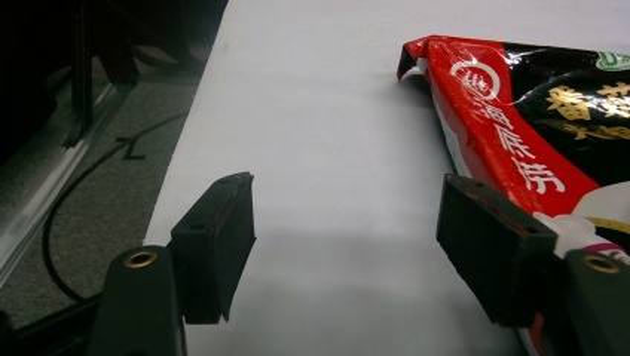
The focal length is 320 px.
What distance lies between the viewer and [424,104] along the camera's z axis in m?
0.195

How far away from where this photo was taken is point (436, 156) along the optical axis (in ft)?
0.549

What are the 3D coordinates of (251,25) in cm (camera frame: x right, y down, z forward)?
(-4.9, -11.8, 24.7)

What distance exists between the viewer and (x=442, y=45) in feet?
0.572

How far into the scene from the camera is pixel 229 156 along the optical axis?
16.0cm

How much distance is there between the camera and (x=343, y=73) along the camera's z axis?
0.696 feet

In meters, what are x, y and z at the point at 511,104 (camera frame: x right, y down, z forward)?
(0.101, -0.038, 0.165)

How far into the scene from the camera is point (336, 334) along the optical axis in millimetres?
110

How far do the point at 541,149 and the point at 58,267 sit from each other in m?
0.940

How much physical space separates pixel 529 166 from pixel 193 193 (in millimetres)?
142

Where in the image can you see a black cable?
(78, 181)

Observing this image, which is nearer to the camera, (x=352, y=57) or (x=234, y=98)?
(x=234, y=98)

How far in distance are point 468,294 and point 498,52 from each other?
0.431 feet

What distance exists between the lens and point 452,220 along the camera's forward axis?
3.57 inches

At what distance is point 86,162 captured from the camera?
0.936 metres

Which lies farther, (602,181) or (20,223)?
(20,223)

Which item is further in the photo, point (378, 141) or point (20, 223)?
point (20, 223)

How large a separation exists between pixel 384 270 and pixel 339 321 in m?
0.027
